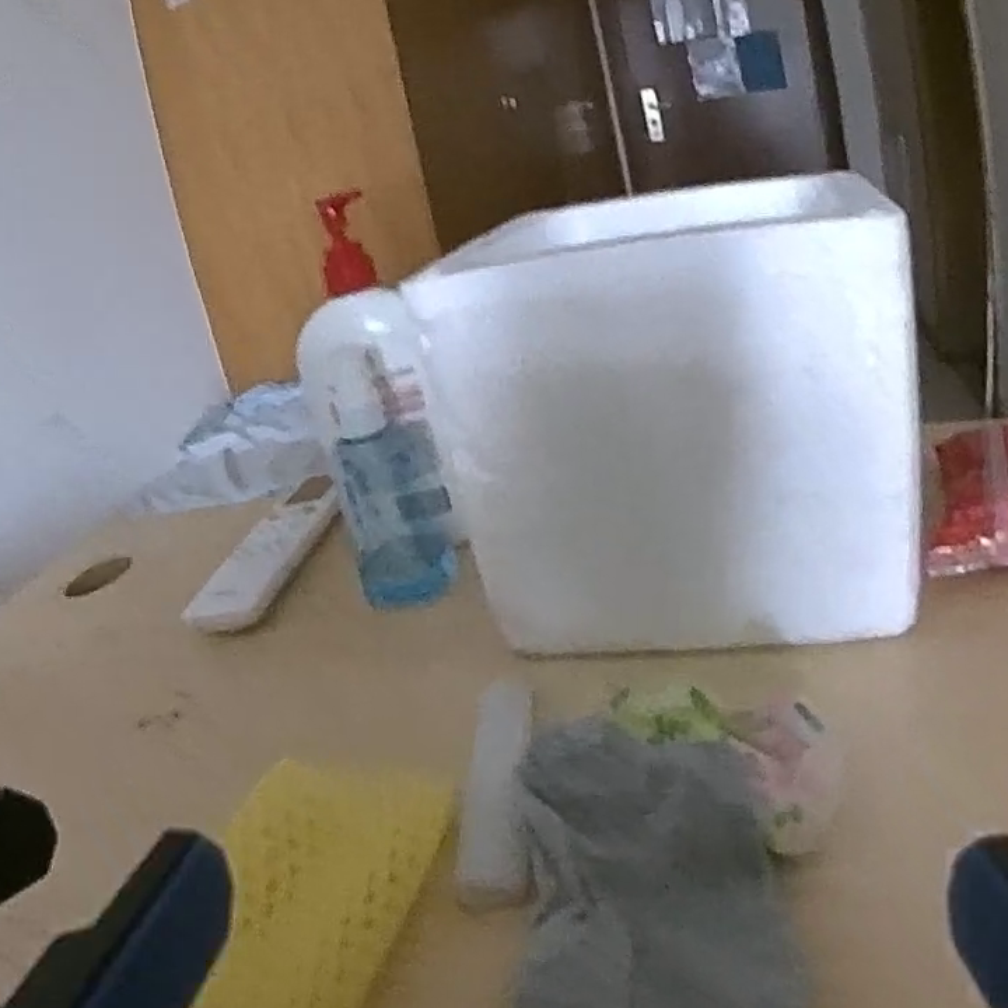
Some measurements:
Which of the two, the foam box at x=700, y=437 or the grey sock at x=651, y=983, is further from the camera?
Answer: The foam box, it's more distant.
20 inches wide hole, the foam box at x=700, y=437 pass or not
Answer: Yes
